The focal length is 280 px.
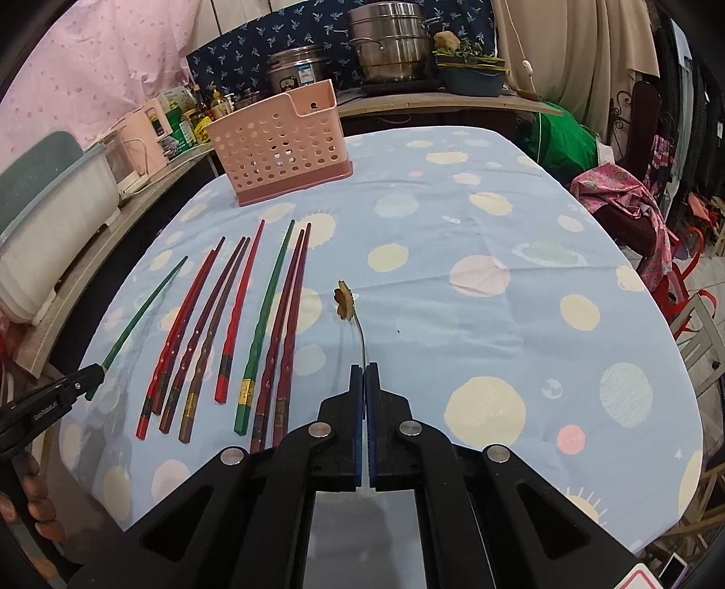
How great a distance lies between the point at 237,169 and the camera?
0.347 meters

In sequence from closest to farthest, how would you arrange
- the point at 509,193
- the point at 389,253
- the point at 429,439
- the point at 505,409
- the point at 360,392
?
the point at 429,439, the point at 360,392, the point at 505,409, the point at 389,253, the point at 509,193

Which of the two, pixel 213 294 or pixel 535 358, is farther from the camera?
pixel 213 294

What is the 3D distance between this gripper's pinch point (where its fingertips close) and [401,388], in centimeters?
4.1

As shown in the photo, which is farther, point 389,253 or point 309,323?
point 389,253

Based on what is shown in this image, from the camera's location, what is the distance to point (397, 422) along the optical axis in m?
0.083

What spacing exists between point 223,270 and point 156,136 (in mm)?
784

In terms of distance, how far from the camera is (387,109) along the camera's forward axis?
62.4 centimetres

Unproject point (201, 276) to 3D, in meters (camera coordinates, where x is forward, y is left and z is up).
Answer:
(0.286, 0.189, 0.032)

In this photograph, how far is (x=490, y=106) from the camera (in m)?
0.581

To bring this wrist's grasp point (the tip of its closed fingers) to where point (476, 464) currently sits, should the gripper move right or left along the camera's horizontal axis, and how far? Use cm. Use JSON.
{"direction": "right", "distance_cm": 3.1}

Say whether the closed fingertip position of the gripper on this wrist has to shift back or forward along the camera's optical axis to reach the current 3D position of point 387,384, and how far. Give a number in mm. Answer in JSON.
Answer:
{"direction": "forward", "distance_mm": 36}

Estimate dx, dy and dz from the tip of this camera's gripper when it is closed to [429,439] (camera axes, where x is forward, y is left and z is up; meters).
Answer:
(-0.058, -0.017, -0.001)

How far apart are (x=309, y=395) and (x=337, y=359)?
0.102 ft

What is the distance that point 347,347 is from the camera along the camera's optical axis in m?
0.189

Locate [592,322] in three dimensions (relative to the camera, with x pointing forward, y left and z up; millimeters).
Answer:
(155, -167, -13)

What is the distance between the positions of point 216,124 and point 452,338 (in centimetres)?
39.1

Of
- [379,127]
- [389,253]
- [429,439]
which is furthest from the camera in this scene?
[379,127]

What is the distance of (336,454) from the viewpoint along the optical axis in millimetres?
71

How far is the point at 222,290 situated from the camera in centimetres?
26.2

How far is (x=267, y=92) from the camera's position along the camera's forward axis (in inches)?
37.28

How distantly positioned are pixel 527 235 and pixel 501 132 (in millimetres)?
786

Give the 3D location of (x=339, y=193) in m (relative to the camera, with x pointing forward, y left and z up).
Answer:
(0.337, 0.032, 0.141)

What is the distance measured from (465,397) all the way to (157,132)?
3.450ft

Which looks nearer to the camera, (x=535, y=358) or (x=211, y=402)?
(x=535, y=358)

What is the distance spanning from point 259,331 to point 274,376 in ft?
0.138

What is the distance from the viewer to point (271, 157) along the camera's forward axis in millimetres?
337
